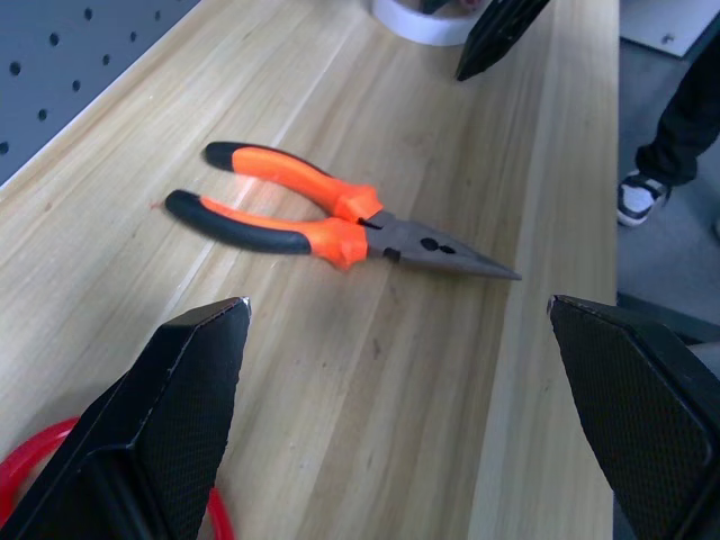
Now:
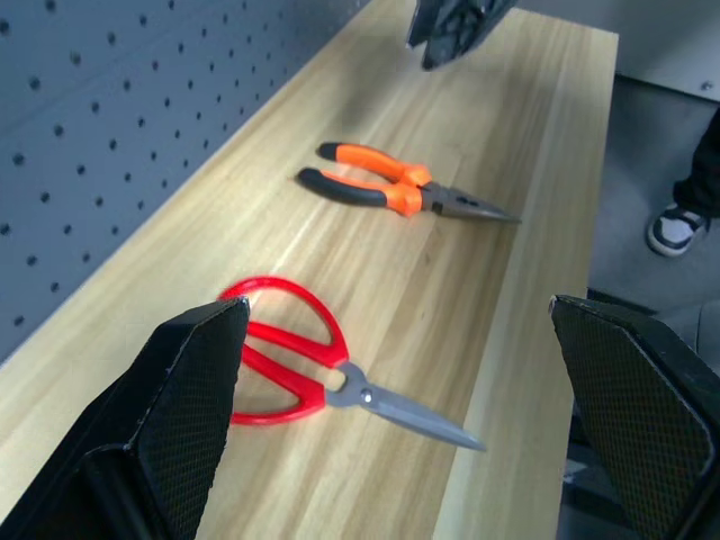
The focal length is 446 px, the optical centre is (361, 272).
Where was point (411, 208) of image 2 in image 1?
[350, 259]
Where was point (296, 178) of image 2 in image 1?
[166, 205]
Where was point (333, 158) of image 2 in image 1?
[229, 167]
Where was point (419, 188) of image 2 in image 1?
[362, 224]
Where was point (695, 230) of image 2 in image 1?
[656, 198]
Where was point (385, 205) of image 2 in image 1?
[309, 253]
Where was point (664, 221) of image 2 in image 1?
[626, 189]
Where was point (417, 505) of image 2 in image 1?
out of view
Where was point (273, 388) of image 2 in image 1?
out of view
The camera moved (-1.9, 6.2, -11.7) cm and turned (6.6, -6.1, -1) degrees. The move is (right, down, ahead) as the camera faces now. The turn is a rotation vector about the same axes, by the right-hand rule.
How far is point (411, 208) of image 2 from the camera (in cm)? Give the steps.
In image 1: (350, 259)
Lens distortion: small
With the camera's turn undone = (350, 259) rotated by (-6.6, 6.1, 1) degrees = (397, 311)
Shift in y = 311 - 208 = 103 px
Pixels from centre = 311 - 272 = 39 px
Depth = (focal length · move down - pixels from centre · move ahead) / shift = (446 · 6.2 - 39 · (-11.7)) / 103 = (2765.2 - (-456.3)) / 103 = 3221.5 / 103 = 31.3 cm
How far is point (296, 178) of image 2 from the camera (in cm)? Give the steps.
In image 1: (166, 205)
Lens distortion: small
With the camera's turn undone = (166, 205) rotated by (-6.6, 6.1, 1) degrees = (223, 256)
Shift in y = 256 - 178 = 78 px
Pixels from centre = 256 - 272 = -16 px
Depth = (focal length · move down - pixels from centre · move ahead) / shift = (446 · 6.2 - (-16) · (-11.7)) / 78 = (2765.2 - 187.2) / 78 = 2578 / 78 = 33.1 cm
